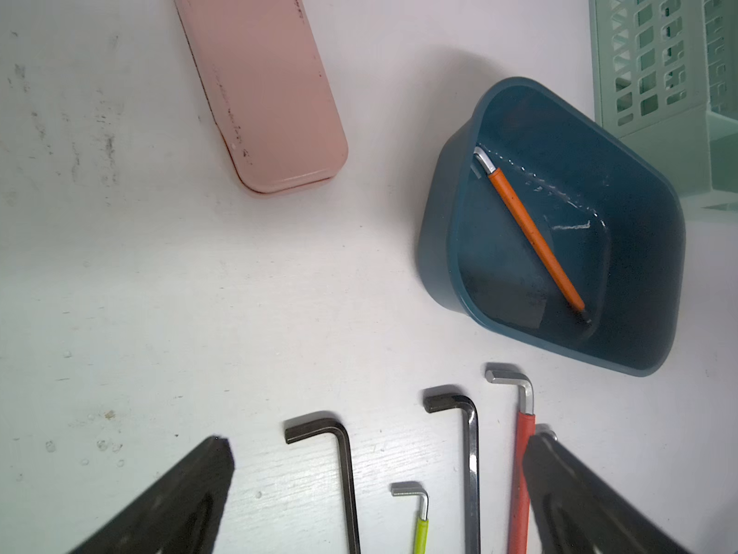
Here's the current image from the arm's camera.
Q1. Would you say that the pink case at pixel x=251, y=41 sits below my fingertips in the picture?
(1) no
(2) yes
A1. (1) no

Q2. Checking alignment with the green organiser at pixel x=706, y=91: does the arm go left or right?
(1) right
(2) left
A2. (1) right

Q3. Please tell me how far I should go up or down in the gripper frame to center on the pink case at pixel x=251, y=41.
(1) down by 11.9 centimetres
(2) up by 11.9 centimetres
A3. (2) up by 11.9 centimetres

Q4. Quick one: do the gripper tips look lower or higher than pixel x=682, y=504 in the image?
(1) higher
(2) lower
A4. (1) higher

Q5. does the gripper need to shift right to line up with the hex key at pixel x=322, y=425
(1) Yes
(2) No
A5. (2) No

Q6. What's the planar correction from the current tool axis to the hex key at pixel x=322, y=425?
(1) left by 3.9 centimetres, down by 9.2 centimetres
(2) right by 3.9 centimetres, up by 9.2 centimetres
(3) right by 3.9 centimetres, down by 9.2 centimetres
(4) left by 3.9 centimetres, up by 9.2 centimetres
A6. (1) left by 3.9 centimetres, down by 9.2 centimetres

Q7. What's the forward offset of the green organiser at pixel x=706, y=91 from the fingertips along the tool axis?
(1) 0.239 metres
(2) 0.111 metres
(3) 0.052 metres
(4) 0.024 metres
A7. (1) 0.239 metres

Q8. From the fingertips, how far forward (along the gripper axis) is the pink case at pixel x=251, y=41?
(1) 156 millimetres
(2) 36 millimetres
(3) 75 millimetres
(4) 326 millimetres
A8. (1) 156 millimetres

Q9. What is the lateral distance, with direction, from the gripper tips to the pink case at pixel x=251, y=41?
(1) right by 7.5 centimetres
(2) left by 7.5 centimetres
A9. (2) left by 7.5 centimetres

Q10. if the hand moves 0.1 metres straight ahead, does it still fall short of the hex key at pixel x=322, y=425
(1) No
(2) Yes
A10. (1) No

